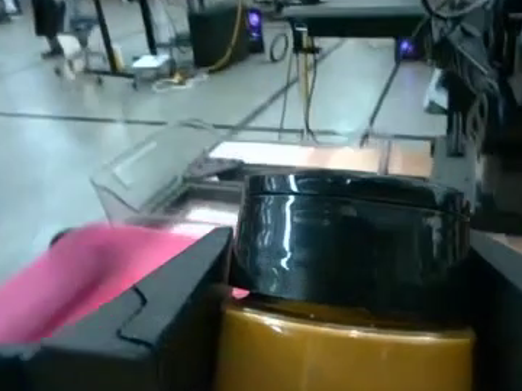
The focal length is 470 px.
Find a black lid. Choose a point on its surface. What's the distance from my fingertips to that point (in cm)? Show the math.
Where the fingertips would meet: pixel (331, 244), depth ≈ 11.0 cm
Black lid: pixel (345, 233), depth ≈ 7.7 cm
Ahead = object depth - fingertip depth = 7.7 - 11.0 = -3.3 cm
Right of the fingertips ≈ -0.1 cm
Down from the fingertips ≈ -0.7 cm
Total distance = sqrt(ahead^2 + right^2 + down^2) = sqrt((-3.3)^2 + (-0.1)^2 + (-0.7)^2) = 3.4 cm
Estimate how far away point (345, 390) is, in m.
0.07
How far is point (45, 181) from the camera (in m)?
2.67
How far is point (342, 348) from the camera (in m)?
0.07
